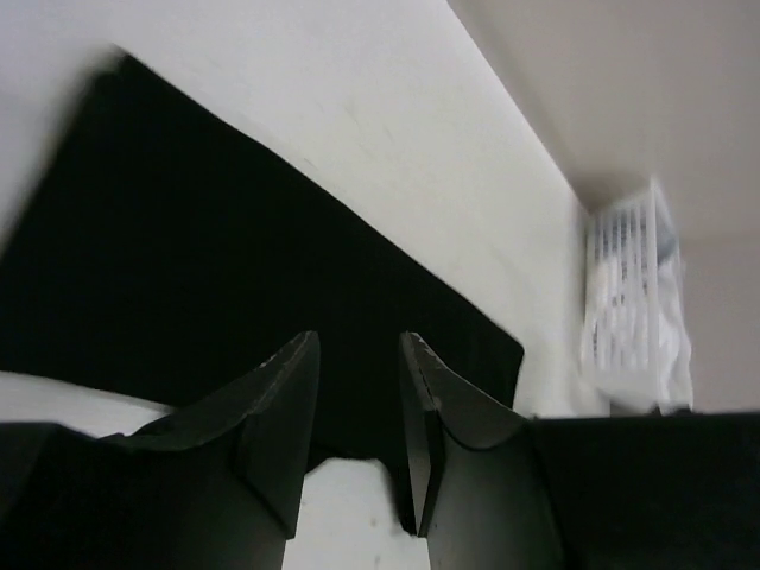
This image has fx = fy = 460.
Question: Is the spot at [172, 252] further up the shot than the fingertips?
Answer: Yes.

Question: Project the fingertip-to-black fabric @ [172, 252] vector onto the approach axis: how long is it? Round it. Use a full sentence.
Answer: The approach-axis offset between the TCP and the black fabric @ [172, 252] is 3 inches.

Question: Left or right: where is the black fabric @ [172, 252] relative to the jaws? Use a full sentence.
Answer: With the gripper as reference, the black fabric @ [172, 252] sits to the left.

